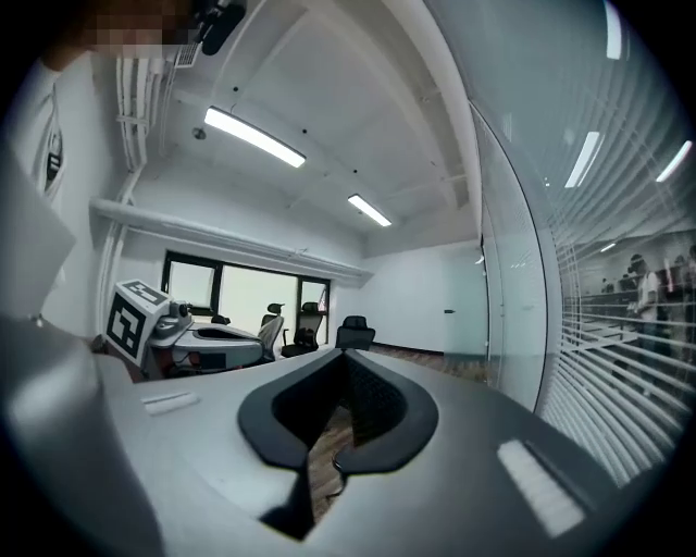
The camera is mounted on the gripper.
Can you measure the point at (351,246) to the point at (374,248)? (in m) Around 0.62 m
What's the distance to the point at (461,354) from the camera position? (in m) Around 2.50 m
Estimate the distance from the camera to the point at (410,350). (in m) Around 3.20 m
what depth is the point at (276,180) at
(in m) Around 2.41 m
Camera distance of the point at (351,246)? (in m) Around 4.00 m
